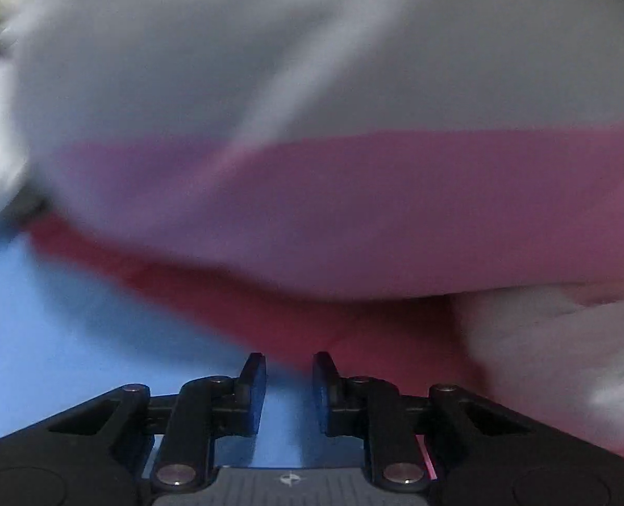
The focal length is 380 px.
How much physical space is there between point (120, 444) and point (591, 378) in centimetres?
14.1

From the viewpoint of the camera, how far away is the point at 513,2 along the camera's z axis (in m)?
0.069

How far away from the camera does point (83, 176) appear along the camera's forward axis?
133 millimetres

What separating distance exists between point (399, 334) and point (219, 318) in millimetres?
90

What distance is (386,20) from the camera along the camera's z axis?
7.7 cm

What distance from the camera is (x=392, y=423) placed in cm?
7.4

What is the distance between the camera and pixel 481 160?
3.56 inches

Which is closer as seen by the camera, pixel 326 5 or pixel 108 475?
pixel 108 475

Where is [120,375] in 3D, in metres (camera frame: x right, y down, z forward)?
(-0.084, 0.053, 0.150)

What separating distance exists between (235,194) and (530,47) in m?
0.093

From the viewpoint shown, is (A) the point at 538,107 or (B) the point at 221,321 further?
(B) the point at 221,321

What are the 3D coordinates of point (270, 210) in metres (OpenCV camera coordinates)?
(-0.013, -0.013, 0.120)

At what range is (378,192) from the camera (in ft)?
0.344

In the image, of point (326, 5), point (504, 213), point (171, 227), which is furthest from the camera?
point (171, 227)

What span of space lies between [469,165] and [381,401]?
0.062 meters

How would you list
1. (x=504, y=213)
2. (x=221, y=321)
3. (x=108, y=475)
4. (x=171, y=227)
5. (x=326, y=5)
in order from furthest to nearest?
(x=221, y=321), (x=171, y=227), (x=504, y=213), (x=326, y=5), (x=108, y=475)

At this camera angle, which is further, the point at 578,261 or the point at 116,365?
the point at 116,365

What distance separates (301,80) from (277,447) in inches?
4.85

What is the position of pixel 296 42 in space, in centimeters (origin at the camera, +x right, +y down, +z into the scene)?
(-0.3, -5.0, 8.3)

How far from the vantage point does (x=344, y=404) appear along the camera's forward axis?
0.090 m

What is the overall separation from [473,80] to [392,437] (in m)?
0.080

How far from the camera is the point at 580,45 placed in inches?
2.67

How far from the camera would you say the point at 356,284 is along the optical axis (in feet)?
0.475
